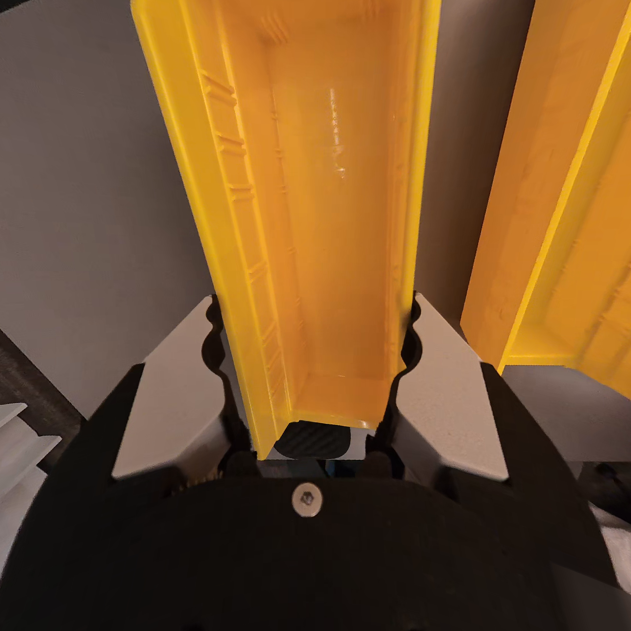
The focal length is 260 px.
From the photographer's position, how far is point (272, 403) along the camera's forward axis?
0.201 m

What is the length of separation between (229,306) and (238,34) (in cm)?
14.3

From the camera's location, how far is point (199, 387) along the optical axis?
7.8cm

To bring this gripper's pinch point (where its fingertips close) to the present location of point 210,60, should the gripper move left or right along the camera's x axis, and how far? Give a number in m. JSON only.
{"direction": "left", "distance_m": 0.049}

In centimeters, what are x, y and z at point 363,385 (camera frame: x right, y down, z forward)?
(4.7, 6.9, 25.8)

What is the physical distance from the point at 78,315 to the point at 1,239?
106 mm

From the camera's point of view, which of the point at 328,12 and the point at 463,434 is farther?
the point at 328,12

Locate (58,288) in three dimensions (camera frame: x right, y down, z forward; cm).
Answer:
(-31.2, -3.2, 32.1)

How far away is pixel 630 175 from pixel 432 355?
235 mm

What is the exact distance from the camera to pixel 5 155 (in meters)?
0.246

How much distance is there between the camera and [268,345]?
0.630 feet

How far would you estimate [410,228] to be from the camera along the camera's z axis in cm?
11.9

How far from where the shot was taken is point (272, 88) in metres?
0.171

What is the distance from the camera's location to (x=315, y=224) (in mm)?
209

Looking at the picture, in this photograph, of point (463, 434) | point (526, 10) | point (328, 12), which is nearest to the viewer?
point (463, 434)

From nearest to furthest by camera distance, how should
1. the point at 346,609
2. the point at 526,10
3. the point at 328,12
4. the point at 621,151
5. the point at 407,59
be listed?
1. the point at 346,609
2. the point at 407,59
3. the point at 328,12
4. the point at 526,10
5. the point at 621,151

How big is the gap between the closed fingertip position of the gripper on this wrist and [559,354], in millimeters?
245

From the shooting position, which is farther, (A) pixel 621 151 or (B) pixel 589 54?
(A) pixel 621 151

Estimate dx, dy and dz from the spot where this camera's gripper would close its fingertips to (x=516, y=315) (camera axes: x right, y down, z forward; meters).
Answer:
(0.128, 0.014, 0.016)

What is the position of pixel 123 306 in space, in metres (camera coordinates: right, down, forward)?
(-0.235, -0.011, 0.325)

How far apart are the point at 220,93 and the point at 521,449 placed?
0.186m

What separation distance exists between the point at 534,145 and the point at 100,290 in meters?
0.424

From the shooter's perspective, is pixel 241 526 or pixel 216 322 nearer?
pixel 241 526

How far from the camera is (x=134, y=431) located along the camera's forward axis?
0.067 m

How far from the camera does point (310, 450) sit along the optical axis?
41.3 cm

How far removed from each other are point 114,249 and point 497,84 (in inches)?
14.59

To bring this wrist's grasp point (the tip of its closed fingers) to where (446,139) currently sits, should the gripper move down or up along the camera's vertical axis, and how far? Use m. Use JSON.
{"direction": "up", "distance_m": 0.123}
